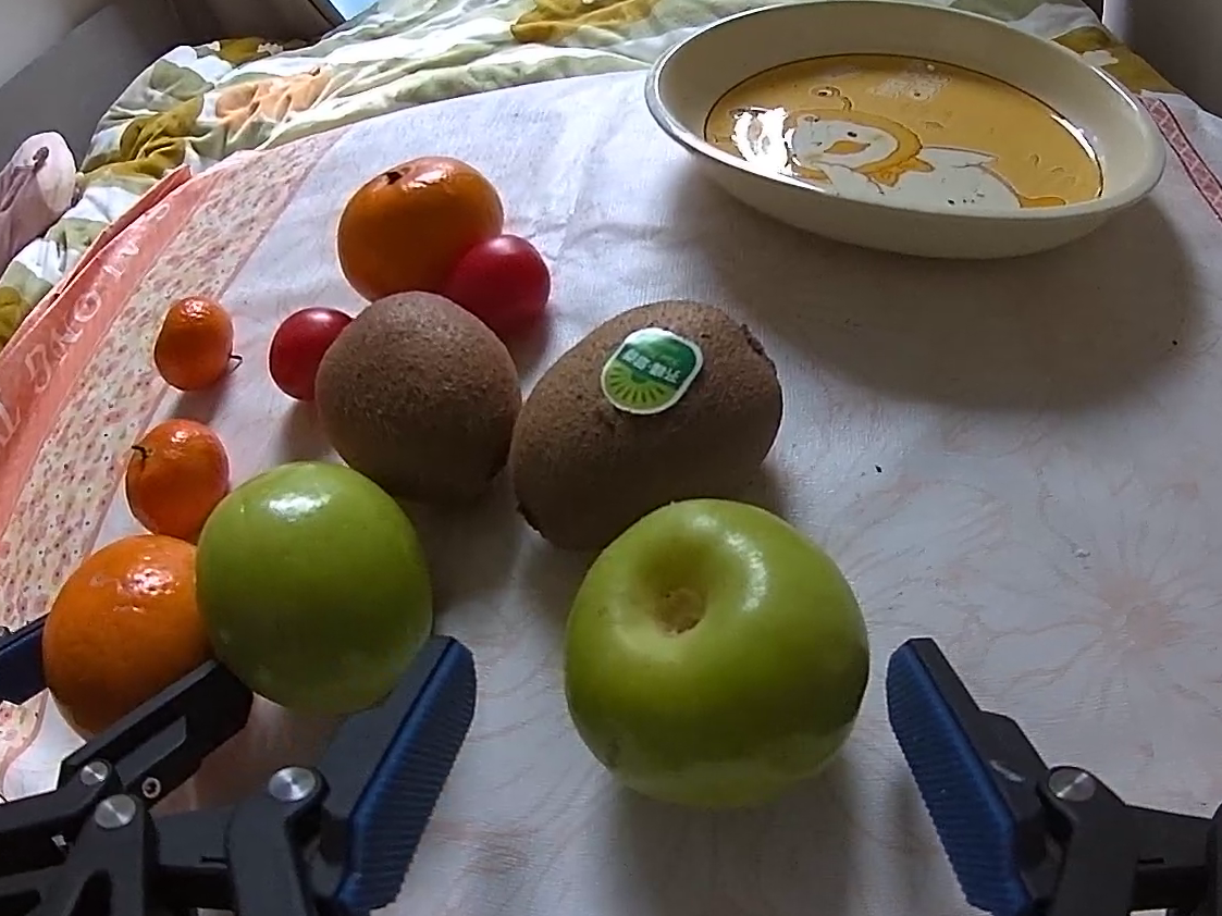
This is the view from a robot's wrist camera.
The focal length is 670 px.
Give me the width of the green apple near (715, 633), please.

1.9 in

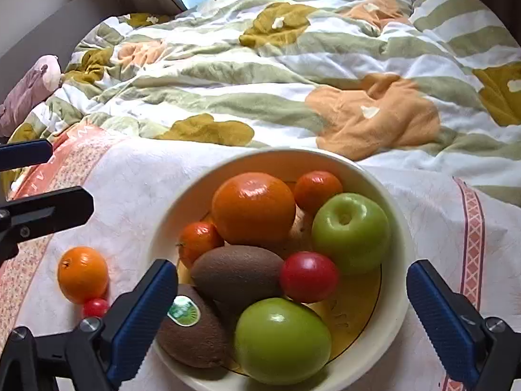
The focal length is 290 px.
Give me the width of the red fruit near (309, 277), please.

1.3 in

